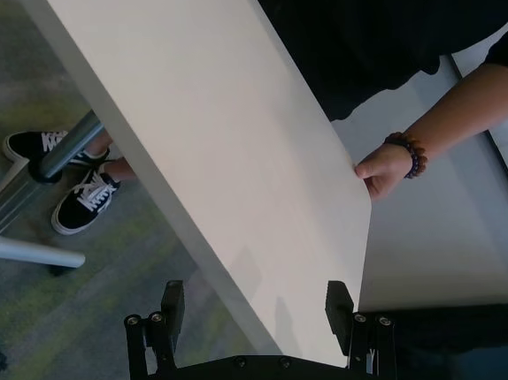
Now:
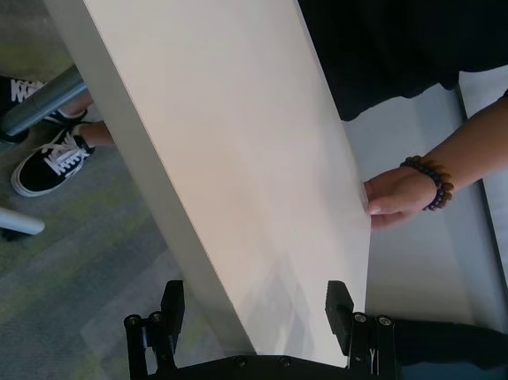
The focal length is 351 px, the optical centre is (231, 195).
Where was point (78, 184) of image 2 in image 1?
[110, 217]
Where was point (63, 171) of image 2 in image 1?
[95, 207]
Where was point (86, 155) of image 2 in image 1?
[113, 189]
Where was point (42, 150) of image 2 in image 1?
[75, 191]
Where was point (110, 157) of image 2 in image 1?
[134, 190]
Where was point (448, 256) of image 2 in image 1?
[482, 236]
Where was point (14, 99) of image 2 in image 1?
[46, 149]
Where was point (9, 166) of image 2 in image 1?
[48, 209]
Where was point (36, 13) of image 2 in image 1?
[55, 73]
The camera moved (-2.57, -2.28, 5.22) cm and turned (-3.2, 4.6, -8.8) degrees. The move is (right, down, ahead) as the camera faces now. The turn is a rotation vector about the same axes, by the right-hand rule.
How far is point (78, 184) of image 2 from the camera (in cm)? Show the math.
Match in image 1: (110, 217)
Lens distortion: small
Corrected for the turn = (110, 217) rotated by (3.2, -4.6, 8.8) degrees = (77, 176)
Parallax in y = 176 - 184 = -8 px, too small to triangulate
Depth ≈ 95.6 cm
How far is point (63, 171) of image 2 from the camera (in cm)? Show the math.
Match in image 1: (95, 207)
Lens distortion: small
Corrected for the turn = (95, 207) rotated by (3.2, -4.6, 8.8) degrees = (63, 164)
Parallax in y = 164 - 171 = -7 px, too small to triangulate
Depth ≈ 85.9 cm
